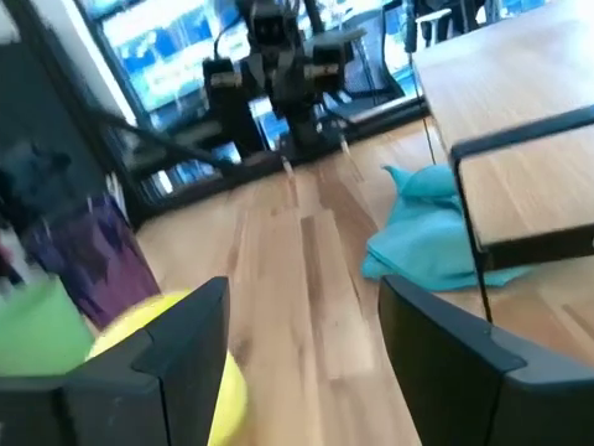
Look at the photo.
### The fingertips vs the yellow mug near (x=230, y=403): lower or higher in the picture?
higher

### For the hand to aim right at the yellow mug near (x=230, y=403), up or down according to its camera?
down

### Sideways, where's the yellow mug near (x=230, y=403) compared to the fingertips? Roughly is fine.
left: 4 centimeters

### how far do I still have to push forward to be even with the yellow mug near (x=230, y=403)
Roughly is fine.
around 12 centimeters

